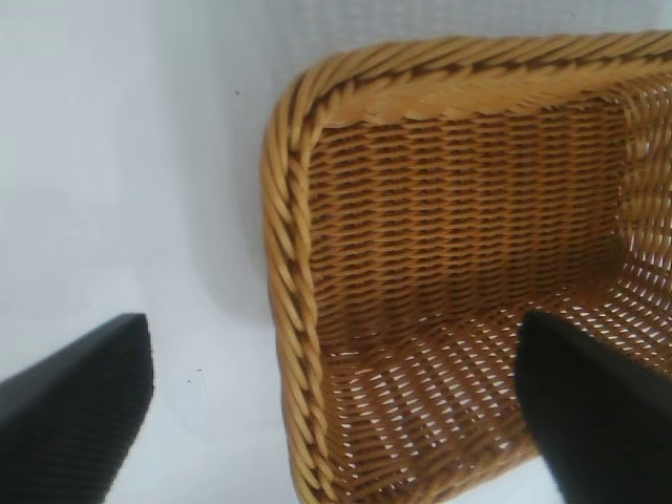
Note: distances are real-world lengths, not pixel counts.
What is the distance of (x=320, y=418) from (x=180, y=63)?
0.16 m

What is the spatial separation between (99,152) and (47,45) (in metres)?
0.04

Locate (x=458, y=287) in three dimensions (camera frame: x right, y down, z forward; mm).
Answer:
(65, 28, 306)

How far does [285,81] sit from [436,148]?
8.2cm

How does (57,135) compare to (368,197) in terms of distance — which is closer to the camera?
(57,135)

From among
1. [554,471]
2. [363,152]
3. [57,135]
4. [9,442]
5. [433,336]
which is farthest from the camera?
[433,336]

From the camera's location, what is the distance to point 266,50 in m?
0.25

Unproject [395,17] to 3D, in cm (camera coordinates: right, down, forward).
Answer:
(2.7, -11.1, 27.4)

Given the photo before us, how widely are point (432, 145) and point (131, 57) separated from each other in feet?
0.47

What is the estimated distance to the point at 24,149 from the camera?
213mm

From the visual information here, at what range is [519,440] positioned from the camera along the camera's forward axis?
245 millimetres

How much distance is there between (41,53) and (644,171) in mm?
313

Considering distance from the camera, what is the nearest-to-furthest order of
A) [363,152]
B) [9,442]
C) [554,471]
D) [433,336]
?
[9,442] < [554,471] < [363,152] < [433,336]

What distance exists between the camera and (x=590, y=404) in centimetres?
9.5

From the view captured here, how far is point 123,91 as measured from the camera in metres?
0.23

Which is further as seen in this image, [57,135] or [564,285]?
[564,285]

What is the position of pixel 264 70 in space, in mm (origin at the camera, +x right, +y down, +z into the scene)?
(-36, -77, 250)

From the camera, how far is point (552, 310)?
1.079 ft

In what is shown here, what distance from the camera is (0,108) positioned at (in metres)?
0.21

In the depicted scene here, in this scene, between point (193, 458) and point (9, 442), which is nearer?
point (9, 442)

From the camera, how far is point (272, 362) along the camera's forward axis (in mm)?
286

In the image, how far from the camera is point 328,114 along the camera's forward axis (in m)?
0.16

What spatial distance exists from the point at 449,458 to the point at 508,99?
17.1cm
